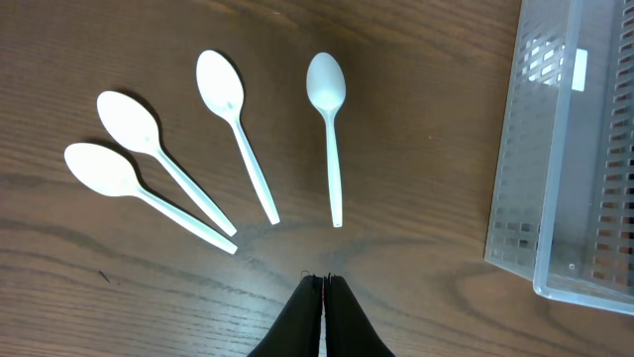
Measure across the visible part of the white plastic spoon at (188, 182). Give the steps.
Actual size: about 17.3 cm
Opposite edges: (100, 94), (236, 230)
Size in the image = sqrt((236 - 100)^2 + (230 - 94)^2) = 192 px
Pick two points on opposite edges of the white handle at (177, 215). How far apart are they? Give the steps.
Actual size: about 10.1 cm
Opposite edges: (139, 192), (235, 250)
Size in the image = sqrt((235 - 139)^2 + (250 - 192)^2) = 112 px
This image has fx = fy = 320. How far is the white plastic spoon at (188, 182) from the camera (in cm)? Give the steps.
Distance from the camera = focal length * actual size / size in the image = 320 * 17.3 / 192 = 28.8 cm
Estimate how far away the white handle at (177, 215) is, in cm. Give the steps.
Distance from the camera = focal length * actual size / size in the image = 320 * 10.1 / 112 = 28.9 cm
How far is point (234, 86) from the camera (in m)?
0.300
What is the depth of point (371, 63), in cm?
31.9
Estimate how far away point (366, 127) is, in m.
0.313
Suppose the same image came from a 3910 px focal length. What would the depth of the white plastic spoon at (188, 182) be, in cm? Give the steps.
Distance from the camera = focal length * actual size / size in the image = 3910 * 17.3 / 192 = 352.3 cm
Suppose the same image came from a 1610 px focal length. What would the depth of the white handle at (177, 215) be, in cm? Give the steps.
Distance from the camera = focal length * actual size / size in the image = 1610 * 10.1 / 112 = 145.2 cm
